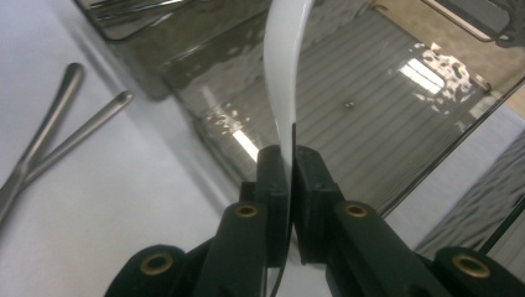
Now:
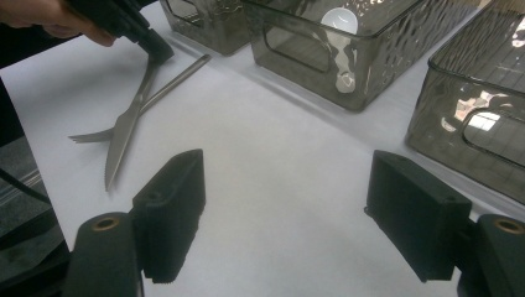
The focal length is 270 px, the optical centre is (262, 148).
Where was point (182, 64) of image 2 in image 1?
[90, 102]
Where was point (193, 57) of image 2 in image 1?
[108, 90]
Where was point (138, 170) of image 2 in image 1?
out of view
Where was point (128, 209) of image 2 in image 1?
out of view
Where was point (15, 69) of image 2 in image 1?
out of view
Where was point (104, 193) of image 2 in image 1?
out of view
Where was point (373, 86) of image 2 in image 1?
hidden
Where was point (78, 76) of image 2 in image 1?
out of view
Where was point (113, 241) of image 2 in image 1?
on the gripper
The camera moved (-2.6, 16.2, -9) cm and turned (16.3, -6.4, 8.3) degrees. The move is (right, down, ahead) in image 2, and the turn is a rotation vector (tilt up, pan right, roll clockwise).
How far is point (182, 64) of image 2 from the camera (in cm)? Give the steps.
Same point in image 1: (90, 102)
Lens distortion: small
Corrected for the turn = (90, 102) rotated by (-16.3, 6.4, -8.3) degrees = (130, 201)
Shift in y = 201 - 64 = 137 px
Pixels from centre = 201 - 148 = 53 px
Depth = (focal length · move down - pixels from centre · move ahead) / shift = (270 · 16.2 - 53 · (-9)) / 137 = (4374 - (-477)) / 137 = 4851 / 137 = 35.4 cm
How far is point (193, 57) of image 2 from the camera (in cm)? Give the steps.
Same point in image 1: (108, 90)
Lens distortion: small
Corrected for the turn = (108, 90) rotated by (-16.3, 6.4, -8.3) degrees = (146, 188)
Shift in y = 188 - 57 = 131 px
Pixels from centre = 188 - 148 = 40 px
Depth = (focal length · move down - pixels from centre · move ahead) / shift = (270 · 16.2 - 40 · (-9)) / 131 = (4374 - (-360)) / 131 = 4734 / 131 = 36.1 cm
